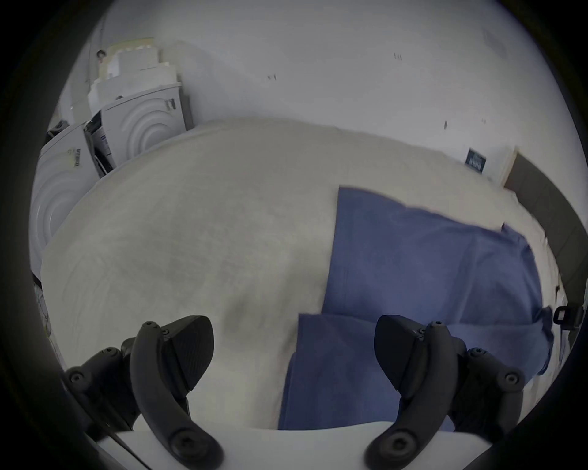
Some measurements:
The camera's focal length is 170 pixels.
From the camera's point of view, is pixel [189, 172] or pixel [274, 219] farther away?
pixel [189, 172]

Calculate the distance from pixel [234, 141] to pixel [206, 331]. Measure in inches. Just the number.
22.0

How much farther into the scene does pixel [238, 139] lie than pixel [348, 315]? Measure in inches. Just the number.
13.7

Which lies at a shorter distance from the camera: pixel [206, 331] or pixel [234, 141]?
pixel [206, 331]

